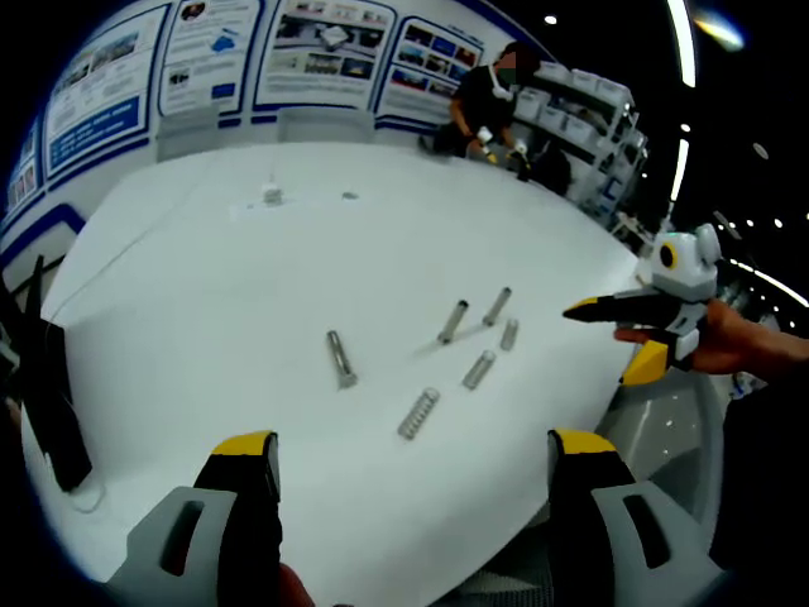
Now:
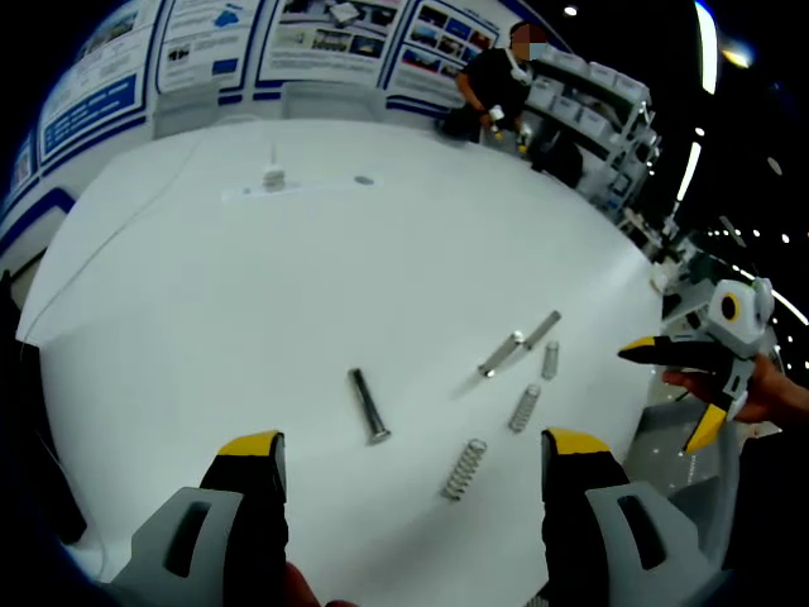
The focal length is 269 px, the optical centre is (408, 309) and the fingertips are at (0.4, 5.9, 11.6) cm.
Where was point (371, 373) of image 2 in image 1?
[345, 335]
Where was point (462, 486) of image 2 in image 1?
[417, 427]
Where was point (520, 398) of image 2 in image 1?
[475, 362]
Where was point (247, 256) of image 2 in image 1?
[250, 256]
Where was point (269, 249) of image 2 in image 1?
[269, 251]
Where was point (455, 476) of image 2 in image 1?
[412, 419]
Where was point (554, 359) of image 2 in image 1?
[512, 334]
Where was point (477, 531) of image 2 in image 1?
[430, 469]
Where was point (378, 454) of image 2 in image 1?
[347, 395]
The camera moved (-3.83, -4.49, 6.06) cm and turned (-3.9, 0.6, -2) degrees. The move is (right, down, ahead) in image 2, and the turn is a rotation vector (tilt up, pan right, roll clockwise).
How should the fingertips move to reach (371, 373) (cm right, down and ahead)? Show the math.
In image 1: (345, 335)
Lens distortion: small
Corrected for the turn = (345, 335) rotated by (3.9, -0.6, 2) degrees = (342, 314)
Shift in y = 314 - 373 = -59 px
Pixels from centre = 314 - 309 = 5 px
Depth = (focal length · move down - pixels from centre · move ahead) / shift = (269 · (-4.49) - 5 · 6.06) / (-59) = (-1207.81 - 30.3) / (-59) = -1238.11 / (-59) = 21.0 cm
Right of the camera ≈ -3.0 cm
Down from the camera ≈ 5.2 cm
From the fingertips = (right, down, depth) - fingertips = (-3.0, 5.2, 21.0) - (0.4, 5.9, 11.6) = (-3.4, -0.7, 9.4) cm
Would closing now pinch that exact spot? no
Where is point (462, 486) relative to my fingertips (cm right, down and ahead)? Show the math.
In image 1: (417, 427)
Lens distortion: too large to triangulate
Depth by eye ≈ 16.4 cm
Right of the camera ≈ 3.9 cm
Down from the camera ≈ 13.0 cm
From the fingertips = (right, down, depth) - fingertips = (3.9, 13.0, 16.4) - (0.4, 5.9, 11.6) = (3.5, 7.1, 4.8) cm
Would closing now pinch that exact spot? no
